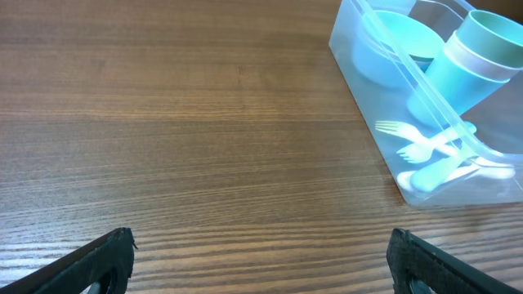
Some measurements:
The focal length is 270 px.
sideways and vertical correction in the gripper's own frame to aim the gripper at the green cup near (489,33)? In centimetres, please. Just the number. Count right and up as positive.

(21.7, 6.0)

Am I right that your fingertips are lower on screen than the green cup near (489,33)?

yes

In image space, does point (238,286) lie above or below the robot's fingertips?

below

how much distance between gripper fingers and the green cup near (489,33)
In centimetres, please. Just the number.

30.3

